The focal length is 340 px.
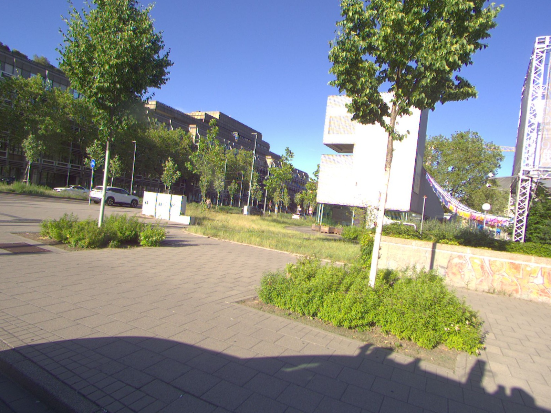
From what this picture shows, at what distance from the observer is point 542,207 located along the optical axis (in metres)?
13.4

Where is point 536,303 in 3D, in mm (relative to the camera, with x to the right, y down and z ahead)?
(5557, 1983, 7037)

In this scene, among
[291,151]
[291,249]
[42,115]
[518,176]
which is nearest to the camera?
[291,249]

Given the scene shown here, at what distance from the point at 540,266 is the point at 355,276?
4416mm

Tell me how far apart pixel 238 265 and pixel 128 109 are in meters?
5.03

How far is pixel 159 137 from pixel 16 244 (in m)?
66.9

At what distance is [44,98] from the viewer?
52909 millimetres

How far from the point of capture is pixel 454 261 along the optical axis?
794cm

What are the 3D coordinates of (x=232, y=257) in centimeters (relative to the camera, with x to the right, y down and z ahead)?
(-105, 122, 841)

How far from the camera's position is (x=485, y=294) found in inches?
288

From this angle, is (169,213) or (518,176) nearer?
(518,176)

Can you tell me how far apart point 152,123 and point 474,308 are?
28.8 ft

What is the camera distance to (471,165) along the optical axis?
208 feet

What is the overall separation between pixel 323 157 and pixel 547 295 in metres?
29.8

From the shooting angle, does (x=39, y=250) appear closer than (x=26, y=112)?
Yes

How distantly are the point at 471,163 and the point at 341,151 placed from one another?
127 feet

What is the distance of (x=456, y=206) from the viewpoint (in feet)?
95.4

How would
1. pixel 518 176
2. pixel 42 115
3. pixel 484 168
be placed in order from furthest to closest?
1. pixel 484 168
2. pixel 42 115
3. pixel 518 176

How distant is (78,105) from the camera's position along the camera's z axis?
55.7m

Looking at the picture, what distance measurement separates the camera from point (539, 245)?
37.7 ft

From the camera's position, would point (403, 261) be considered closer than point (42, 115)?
Yes

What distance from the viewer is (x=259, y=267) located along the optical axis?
7616mm

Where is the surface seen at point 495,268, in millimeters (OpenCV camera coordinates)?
(4967, 1363, 7496)
